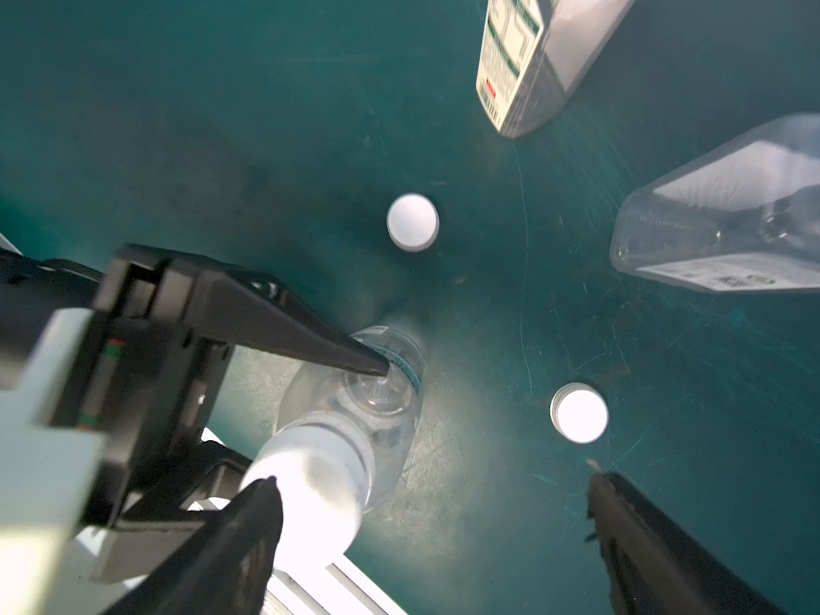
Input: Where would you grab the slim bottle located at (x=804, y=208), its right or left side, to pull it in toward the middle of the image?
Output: left
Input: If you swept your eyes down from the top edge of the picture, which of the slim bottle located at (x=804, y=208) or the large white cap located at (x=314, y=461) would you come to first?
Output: the slim bottle
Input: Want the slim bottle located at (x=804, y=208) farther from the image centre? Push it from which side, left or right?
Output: left
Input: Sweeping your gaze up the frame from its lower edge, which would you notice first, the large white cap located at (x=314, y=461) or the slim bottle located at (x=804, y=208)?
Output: the large white cap
